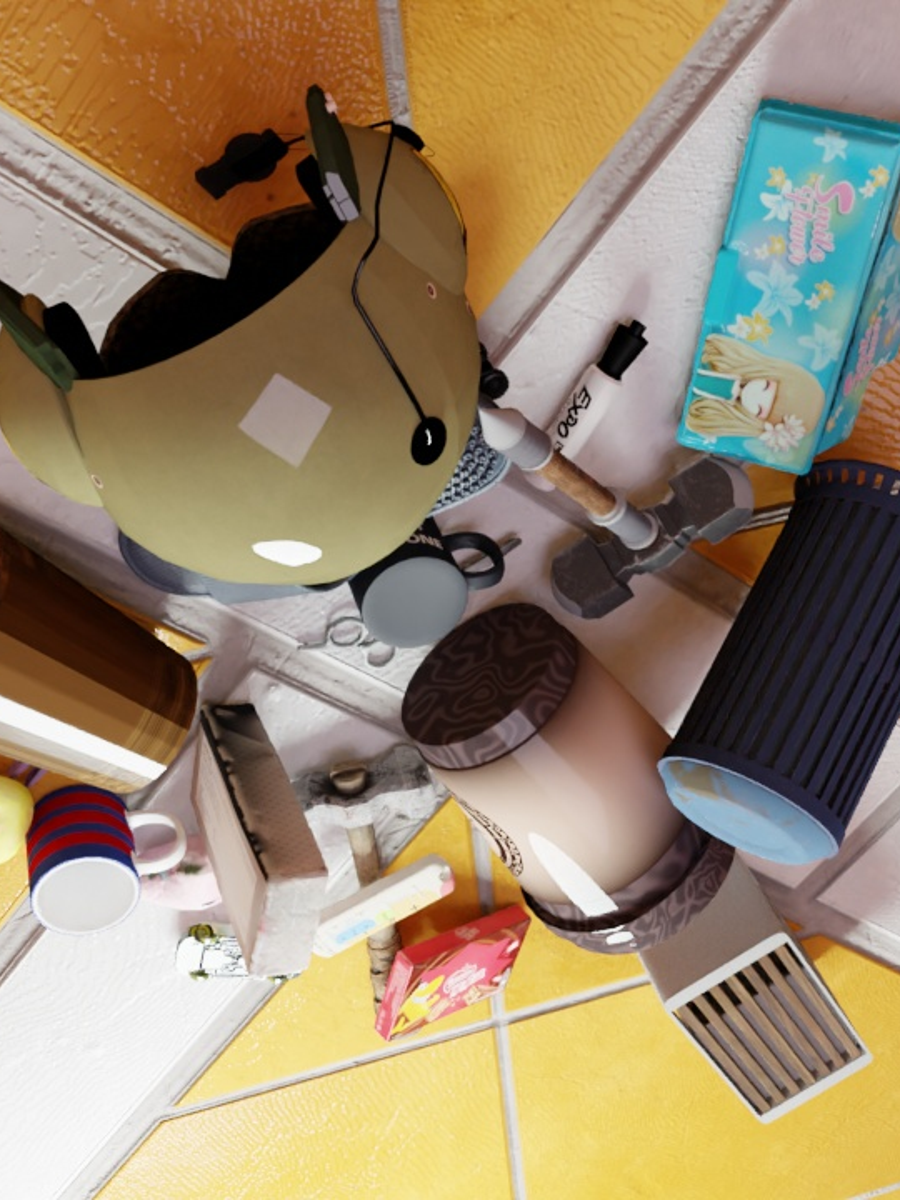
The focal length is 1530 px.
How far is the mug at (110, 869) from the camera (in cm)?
107.8
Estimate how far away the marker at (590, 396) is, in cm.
100.4
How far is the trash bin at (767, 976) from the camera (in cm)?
132.3
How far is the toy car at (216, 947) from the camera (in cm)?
119.9
